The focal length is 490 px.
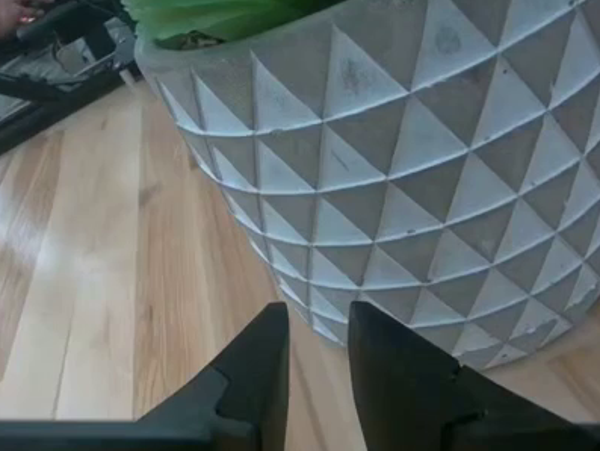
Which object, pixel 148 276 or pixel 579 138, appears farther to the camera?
pixel 148 276

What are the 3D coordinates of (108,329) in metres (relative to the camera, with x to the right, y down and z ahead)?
(-0.104, 0.056, 0.259)

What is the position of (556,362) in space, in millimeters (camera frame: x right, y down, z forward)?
(81, 43, 158)

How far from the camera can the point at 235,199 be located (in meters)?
0.137

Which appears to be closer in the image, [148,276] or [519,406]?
[519,406]

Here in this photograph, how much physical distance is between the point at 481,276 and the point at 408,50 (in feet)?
0.212

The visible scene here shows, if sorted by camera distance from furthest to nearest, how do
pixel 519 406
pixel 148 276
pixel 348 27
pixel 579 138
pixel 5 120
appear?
pixel 5 120 → pixel 148 276 → pixel 579 138 → pixel 348 27 → pixel 519 406

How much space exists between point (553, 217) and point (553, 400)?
63 mm

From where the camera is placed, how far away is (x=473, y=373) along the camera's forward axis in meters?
0.074

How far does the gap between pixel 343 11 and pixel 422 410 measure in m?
0.065

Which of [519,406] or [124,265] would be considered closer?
[519,406]

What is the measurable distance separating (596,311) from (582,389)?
0.029 meters

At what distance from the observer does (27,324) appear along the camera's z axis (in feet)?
0.963

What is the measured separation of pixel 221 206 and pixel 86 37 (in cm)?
75.0

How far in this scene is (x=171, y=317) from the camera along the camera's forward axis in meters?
0.246

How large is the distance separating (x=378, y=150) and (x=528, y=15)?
0.035 m

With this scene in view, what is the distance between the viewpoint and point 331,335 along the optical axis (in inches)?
6.71

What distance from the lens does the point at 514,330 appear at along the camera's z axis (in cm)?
14.5

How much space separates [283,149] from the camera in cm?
10.7

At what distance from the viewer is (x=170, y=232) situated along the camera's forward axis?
30.4 cm

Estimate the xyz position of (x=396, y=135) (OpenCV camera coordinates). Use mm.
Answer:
(19, -18, 100)

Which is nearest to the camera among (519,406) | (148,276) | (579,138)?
(519,406)

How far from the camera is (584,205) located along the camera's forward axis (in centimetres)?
12.5
